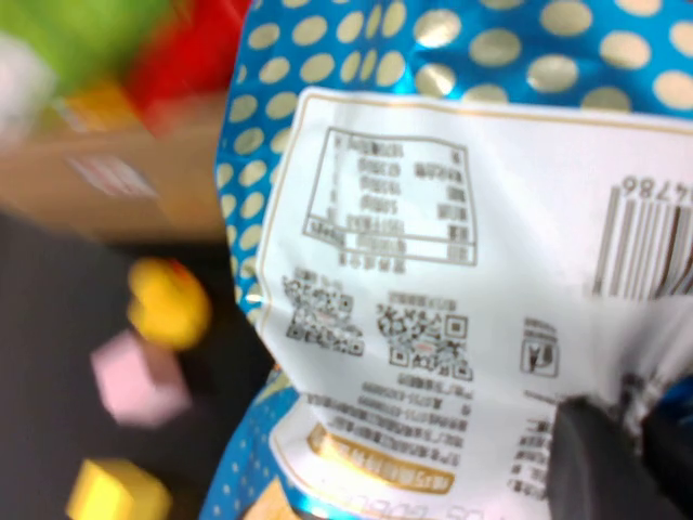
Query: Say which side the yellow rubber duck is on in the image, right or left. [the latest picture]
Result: left
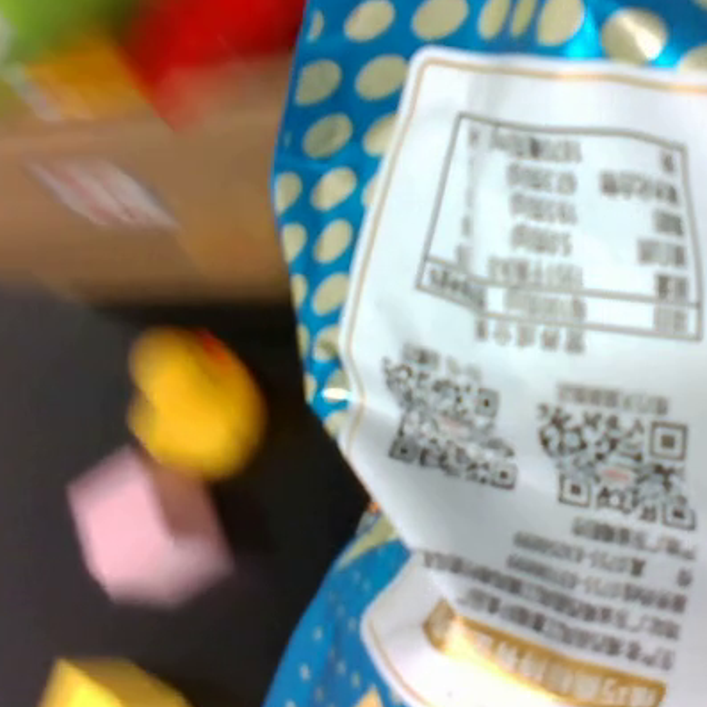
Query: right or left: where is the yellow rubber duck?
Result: left
